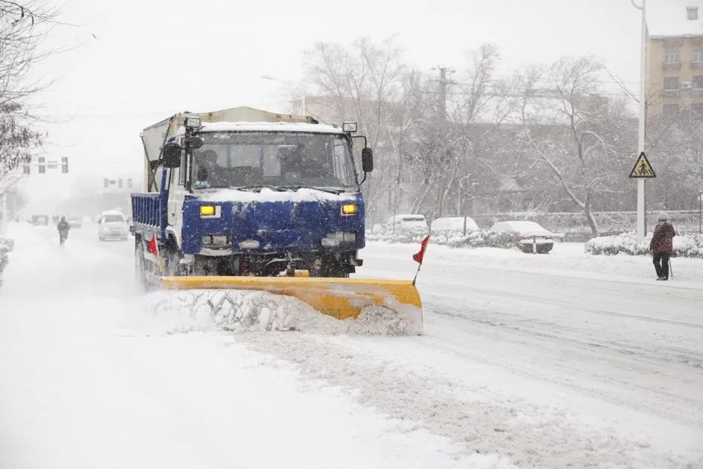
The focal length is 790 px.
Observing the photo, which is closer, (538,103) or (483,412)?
(483,412)

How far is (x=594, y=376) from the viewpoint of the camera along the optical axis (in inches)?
259

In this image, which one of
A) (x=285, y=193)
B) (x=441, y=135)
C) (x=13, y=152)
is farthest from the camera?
(x=441, y=135)

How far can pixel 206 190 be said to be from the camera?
9820 mm

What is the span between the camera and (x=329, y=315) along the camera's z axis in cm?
862

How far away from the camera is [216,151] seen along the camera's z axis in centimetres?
1013

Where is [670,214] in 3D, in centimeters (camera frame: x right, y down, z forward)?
(1978, -122, 4919)

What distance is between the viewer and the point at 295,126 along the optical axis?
10.7 metres

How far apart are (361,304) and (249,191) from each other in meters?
2.25

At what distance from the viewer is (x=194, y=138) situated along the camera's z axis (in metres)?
9.89

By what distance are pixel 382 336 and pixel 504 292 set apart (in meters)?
6.42

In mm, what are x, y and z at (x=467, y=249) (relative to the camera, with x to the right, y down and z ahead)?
(4157, 546, 28438)

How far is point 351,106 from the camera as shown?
165 ft

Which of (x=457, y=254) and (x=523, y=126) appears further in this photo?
(x=523, y=126)

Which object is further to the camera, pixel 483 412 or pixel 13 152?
pixel 13 152

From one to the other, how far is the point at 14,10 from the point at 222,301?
4.35 metres

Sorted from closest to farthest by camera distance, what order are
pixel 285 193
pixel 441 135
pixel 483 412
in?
pixel 483 412
pixel 285 193
pixel 441 135

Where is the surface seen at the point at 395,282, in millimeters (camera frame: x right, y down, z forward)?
(483, 528, 8734)

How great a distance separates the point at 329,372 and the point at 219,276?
9.64ft

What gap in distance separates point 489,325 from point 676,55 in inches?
3010

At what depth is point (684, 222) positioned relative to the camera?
4831 centimetres

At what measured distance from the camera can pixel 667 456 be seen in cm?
427

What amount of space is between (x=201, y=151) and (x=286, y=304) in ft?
8.80
